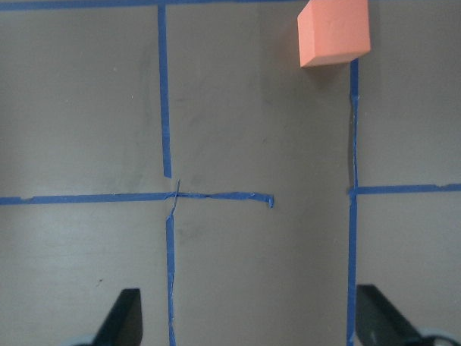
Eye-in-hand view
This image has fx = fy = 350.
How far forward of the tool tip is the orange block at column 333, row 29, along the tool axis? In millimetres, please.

Something like 233 millimetres.

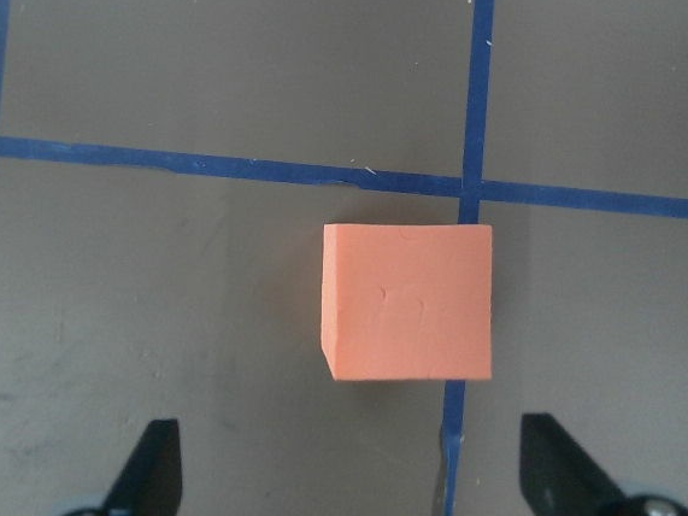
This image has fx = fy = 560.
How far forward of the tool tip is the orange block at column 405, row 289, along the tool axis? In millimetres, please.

Something like 53 millimetres.

